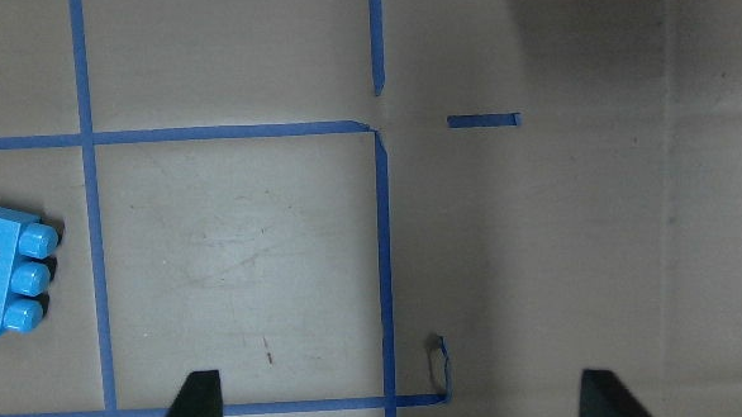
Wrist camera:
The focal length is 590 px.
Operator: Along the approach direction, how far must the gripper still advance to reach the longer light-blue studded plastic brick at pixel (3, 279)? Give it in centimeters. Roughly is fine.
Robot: 30 cm
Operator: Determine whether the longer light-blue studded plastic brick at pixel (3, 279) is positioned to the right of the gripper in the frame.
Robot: no
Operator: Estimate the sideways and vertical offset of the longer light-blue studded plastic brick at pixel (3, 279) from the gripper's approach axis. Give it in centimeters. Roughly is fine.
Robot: left: 30 cm and down: 6 cm
